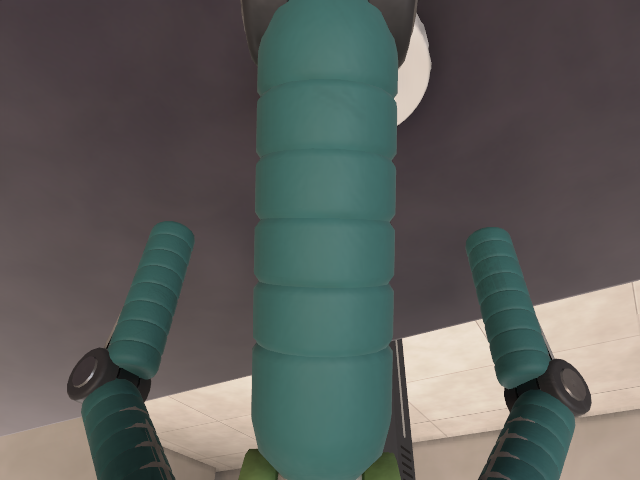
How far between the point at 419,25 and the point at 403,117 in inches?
1.21

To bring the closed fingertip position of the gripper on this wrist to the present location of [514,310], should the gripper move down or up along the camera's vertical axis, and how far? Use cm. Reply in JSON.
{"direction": "down", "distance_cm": 4.0}

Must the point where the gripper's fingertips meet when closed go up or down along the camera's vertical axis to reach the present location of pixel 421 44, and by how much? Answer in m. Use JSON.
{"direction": "up", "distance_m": 0.040}

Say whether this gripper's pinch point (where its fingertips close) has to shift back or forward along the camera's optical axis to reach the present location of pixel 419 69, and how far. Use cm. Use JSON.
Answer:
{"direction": "forward", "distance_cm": 2.3}

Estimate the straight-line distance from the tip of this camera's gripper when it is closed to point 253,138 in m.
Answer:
0.073

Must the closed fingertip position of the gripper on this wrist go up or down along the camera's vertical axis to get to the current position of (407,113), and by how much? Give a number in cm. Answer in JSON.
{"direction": "up", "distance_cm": 2.4}

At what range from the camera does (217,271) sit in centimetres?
26.5

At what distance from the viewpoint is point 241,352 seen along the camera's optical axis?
339mm

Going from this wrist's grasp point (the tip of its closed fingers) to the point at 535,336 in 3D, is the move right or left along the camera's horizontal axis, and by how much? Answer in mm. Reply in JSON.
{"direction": "right", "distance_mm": 52}

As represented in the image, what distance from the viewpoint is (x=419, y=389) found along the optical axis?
2.170 m

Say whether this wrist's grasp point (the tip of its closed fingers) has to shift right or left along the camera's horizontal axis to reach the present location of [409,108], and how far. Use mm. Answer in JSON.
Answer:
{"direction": "right", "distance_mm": 28}

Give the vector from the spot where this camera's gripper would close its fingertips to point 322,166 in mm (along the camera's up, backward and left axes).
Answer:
(-15, 91, 3)

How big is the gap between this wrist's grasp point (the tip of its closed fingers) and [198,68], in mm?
74

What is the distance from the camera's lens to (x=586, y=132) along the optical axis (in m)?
0.188

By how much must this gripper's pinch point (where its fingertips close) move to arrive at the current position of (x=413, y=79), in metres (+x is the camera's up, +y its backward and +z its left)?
(0.032, -0.026, -0.028)

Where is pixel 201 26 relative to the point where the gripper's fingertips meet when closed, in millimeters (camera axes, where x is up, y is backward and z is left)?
(51, -28, 43)

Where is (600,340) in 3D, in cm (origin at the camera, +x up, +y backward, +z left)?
(-37.8, -178.7, -105.5)

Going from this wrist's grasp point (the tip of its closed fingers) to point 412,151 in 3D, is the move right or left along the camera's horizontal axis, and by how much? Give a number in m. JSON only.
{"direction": "right", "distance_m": 0.036}
